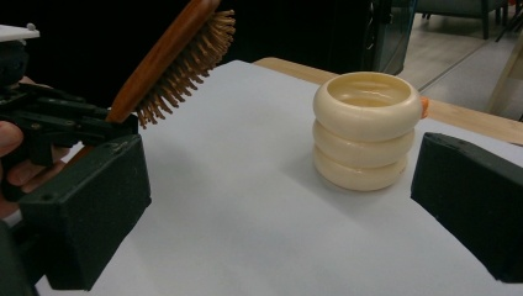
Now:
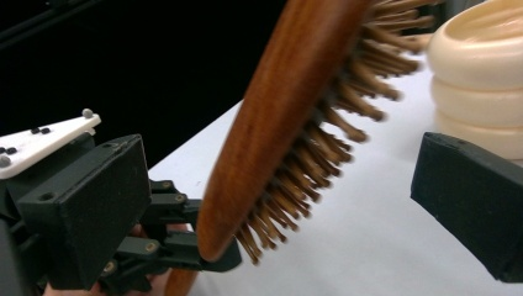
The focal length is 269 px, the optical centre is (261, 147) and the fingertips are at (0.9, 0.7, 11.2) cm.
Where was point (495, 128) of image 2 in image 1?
[346, 166]
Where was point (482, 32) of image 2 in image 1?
[353, 93]
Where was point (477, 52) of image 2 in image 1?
[343, 109]
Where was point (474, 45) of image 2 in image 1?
[341, 103]
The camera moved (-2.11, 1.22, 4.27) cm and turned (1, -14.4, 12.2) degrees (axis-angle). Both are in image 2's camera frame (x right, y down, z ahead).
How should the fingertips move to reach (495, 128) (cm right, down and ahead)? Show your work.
Same point in image 1: (346, 166)
Lens distortion: small
With the camera's turn undone = (346, 166) rotated by (-1, 14.4, -12.2) degrees = (431, 145)
Disparity in x = 431 - 495 = -64 px
Pixels from centre = 431 - 261 = 170 px
Depth = (focal length * move right - pixels from centre * move ahead) / disparity = (269 * (-2.11) - 170 * 4.27) / (-64) = (-567.59 - 725.9) / (-64) = -1293.49 / (-64) = 20.2 cm
Right of the camera ≈ 17.8 cm
Down from the camera ≈ -1.4 cm
Offset = (right, down, depth) - fingertips = (17.8, -1.4, 20.2) - (0.9, 0.7, 11.2) = (16.9, -2.1, 9.0) cm
Between the fingers? no
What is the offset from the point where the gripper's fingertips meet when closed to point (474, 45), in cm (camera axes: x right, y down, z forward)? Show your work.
Same point in image 1: (341, 103)
Lens distortion: small
With the camera's turn undone = (341, 103) rotated by (-1, 14.4, -12.2) degrees = (409, 78)
Disparity in x = 409 - 474 = -65 px
Pixels from centre = 409 - 261 = 148 px
Depth = (focal length * move right - pixels from centre * move ahead) / disparity = (269 * (-2.11) - 148 * 4.27) / (-65) = (-567.59 - 631.96) / (-65) = -1199.55 / (-65) = 18.5 cm
Right of the camera ≈ 14.8 cm
Down from the camera ≈ -7.1 cm
Offset = (right, down, depth) - fingertips = (14.8, -7.1, 18.5) - (0.9, 0.7, 11.2) = (13.9, -7.8, 7.3) cm
Between the fingers? no
